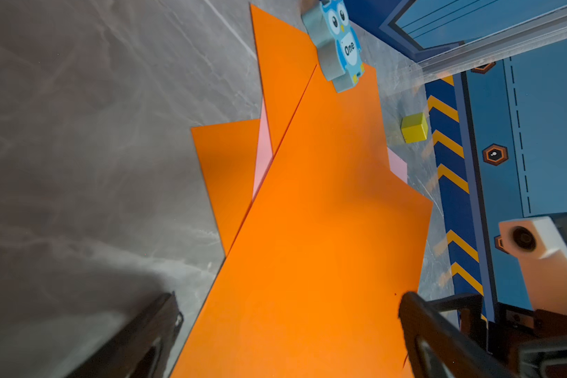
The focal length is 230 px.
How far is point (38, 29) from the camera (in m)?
0.076
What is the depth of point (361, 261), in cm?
22.7
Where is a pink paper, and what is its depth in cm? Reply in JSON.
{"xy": [263, 160], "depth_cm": 14.4}
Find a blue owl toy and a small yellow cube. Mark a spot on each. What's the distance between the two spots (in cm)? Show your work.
Blue owl toy: pixel (326, 21), depth ≈ 18.3 cm
Small yellow cube: pixel (414, 123), depth ≈ 35.3 cm
Difference across the image ≈ 16.5 cm
Depth difference = 35.3 - 18.3 = 17.0 cm
Straight-line distance = sqrt(difference across the image^2 + depth difference^2) = sqrt(16.5^2 + 17.0^2) = 23.7 cm
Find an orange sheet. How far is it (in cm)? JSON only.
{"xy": [226, 144], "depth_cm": 12.5}
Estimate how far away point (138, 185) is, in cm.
9.3
